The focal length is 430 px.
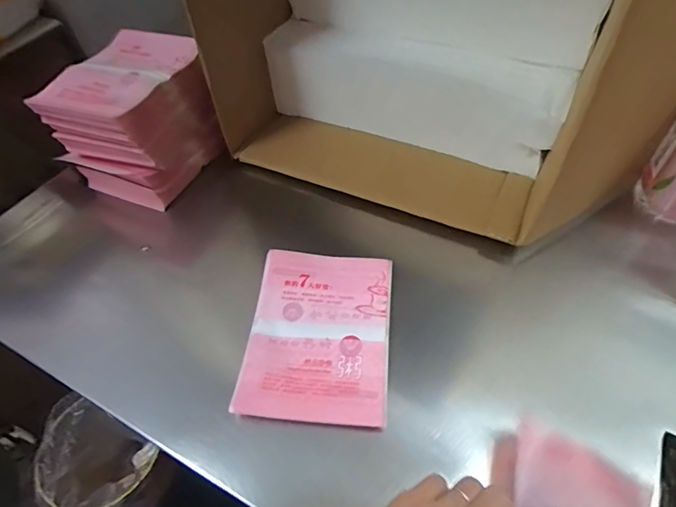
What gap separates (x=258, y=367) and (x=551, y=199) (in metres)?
0.295

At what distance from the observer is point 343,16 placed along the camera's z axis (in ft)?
1.730

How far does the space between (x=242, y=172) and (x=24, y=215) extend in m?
0.251

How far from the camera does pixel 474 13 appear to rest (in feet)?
1.586

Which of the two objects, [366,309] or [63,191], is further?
[63,191]

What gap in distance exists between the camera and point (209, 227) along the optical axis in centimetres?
64.1

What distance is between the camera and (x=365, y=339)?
0.386m

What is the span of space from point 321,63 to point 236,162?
16.9 cm

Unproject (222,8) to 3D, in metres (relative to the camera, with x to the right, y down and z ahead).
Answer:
(-0.128, -0.272, 0.477)

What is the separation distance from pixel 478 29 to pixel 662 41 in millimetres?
230

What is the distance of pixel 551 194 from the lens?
0.377 metres

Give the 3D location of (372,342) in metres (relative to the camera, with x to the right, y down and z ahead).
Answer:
(0.030, 0.079, 0.380)

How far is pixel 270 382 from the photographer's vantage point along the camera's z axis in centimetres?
36.0

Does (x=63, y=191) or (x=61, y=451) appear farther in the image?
(x=61, y=451)

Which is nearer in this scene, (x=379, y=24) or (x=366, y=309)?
(x=366, y=309)

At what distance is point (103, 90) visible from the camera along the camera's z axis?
1.529 feet

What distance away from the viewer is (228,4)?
0.486m

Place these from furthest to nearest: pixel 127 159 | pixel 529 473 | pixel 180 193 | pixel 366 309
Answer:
pixel 180 193 > pixel 127 159 > pixel 366 309 > pixel 529 473

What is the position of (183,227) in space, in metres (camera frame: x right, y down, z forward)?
(-0.216, -0.037, 0.600)

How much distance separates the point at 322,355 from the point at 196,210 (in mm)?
308

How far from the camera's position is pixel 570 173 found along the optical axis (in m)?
0.364

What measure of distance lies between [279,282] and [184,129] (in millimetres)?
227

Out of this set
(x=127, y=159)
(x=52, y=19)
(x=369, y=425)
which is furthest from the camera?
(x=52, y=19)
